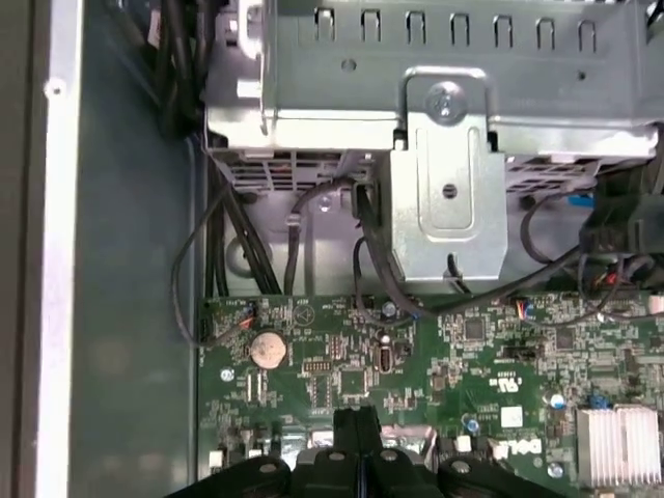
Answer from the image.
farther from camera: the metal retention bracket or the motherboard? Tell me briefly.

The motherboard, by depth.

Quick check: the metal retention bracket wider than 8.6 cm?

nope

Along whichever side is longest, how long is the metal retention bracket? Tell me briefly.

around 8.4 cm

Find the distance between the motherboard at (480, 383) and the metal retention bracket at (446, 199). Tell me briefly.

approx 13.8 cm

